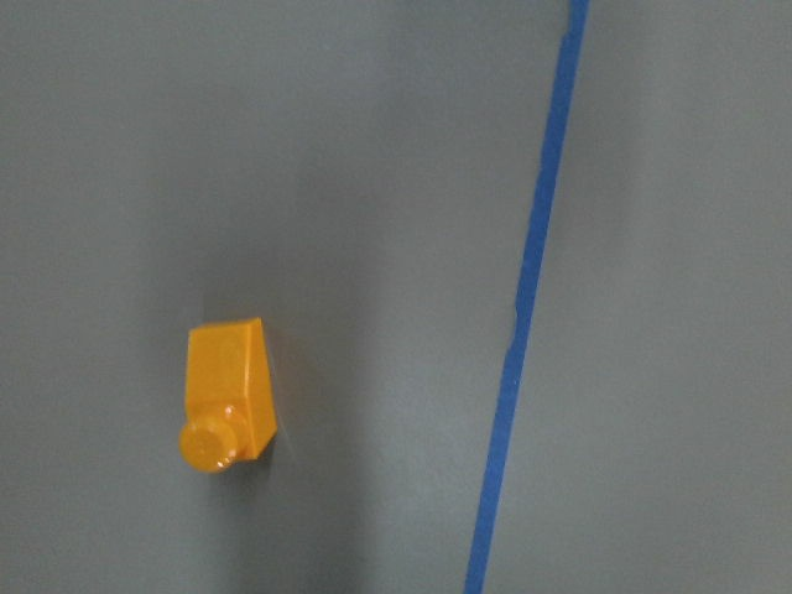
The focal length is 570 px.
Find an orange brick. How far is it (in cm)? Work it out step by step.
Location: (227, 407)
Edge pixels: (214, 325), (232, 464)
Span in the image = √((232 − 214)² + (464 − 325)²) = 140 px
True span ≈ 6.7 cm
Distance = focal length × true span / span in the image = 570 × 6.7 / 140 = 27.3 cm
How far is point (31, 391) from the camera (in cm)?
30.9
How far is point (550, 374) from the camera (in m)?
0.297
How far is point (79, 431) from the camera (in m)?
0.311
